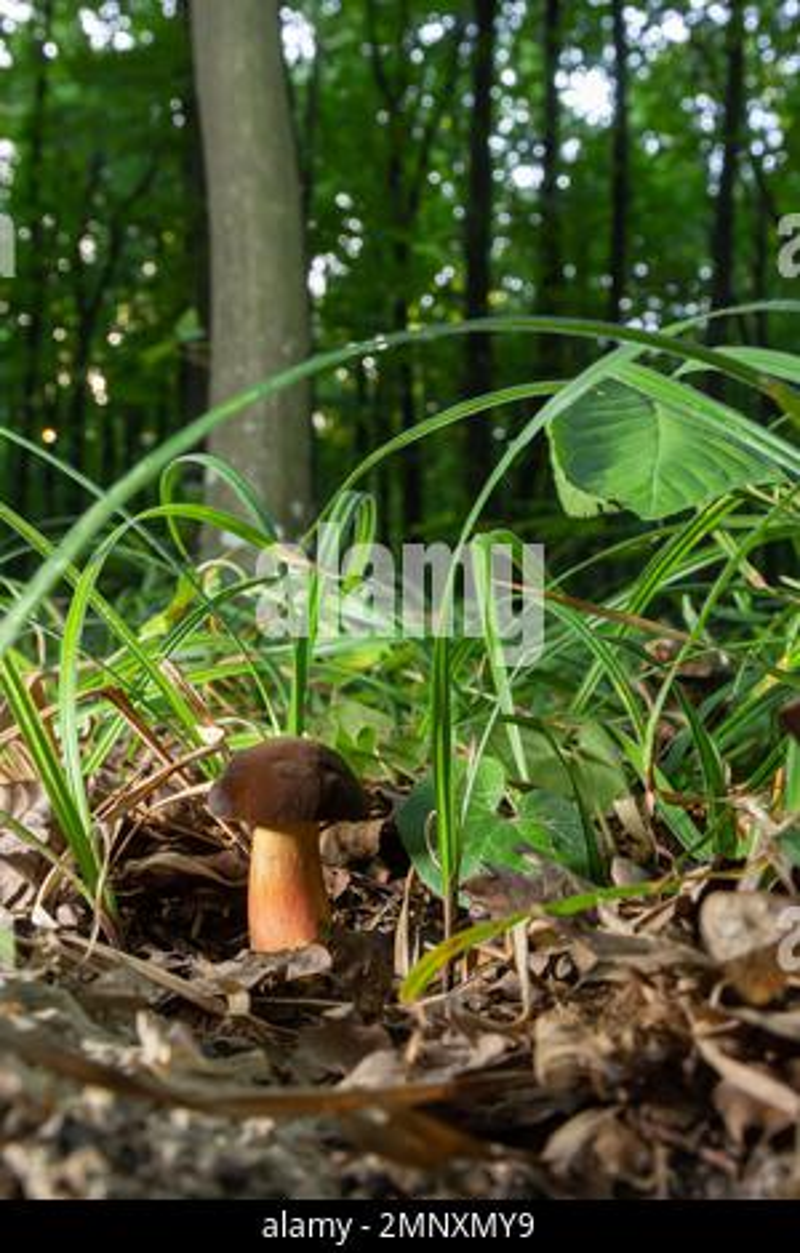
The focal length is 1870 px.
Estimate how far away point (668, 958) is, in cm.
71.0
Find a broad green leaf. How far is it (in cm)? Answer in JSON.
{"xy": [652, 451], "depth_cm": 85.6}
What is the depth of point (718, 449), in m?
0.869
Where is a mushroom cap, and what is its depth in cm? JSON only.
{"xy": [286, 785], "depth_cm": 85.4}
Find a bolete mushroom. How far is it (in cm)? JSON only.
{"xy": [286, 833], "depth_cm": 87.8}
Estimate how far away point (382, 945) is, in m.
0.878
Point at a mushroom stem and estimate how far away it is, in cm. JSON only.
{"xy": [286, 889], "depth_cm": 87.8}
